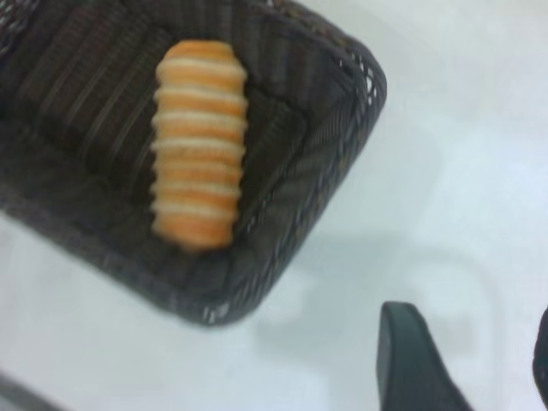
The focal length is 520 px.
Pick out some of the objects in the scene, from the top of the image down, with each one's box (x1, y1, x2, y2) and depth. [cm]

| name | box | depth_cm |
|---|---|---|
| dark brown wicker basket | [0, 0, 386, 325] | 40.4 |
| striped bread roll | [152, 41, 247, 250] | 34.7 |

